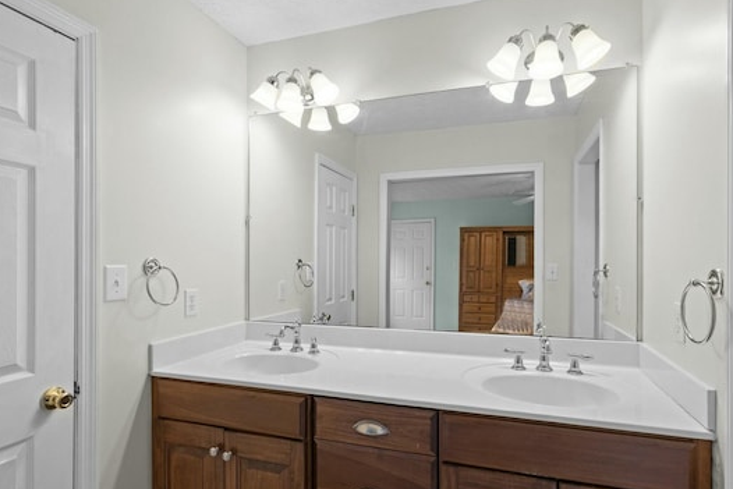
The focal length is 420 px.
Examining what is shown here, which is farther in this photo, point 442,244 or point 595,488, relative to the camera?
point 442,244

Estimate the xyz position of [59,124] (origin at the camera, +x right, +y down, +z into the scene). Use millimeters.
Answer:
(-923, -360, 1340)

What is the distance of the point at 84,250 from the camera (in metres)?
1.40

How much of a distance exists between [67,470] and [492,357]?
5.00 ft

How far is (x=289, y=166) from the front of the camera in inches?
84.9

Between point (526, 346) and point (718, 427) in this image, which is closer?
point (718, 427)

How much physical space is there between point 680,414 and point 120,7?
7.21ft

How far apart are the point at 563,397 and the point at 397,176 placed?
3.79ft

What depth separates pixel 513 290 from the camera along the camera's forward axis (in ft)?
5.75

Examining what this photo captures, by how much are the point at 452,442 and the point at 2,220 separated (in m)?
1.39

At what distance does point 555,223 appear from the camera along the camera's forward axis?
1721 millimetres

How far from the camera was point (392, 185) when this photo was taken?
6.49 ft

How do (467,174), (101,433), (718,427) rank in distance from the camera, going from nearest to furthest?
1. (718,427)
2. (101,433)
3. (467,174)

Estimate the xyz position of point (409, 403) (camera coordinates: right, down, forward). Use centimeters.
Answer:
(13, 48, 125)

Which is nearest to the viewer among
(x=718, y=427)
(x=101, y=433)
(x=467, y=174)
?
(x=718, y=427)

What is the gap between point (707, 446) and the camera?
0.97m

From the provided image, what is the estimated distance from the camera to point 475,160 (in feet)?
6.03

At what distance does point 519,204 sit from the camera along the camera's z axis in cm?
176

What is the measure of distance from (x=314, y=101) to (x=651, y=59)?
1410 mm

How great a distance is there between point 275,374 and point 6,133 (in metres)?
1.24

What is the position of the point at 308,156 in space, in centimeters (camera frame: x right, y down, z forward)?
(-28, -43, 211)

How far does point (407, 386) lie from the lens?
54.0 inches
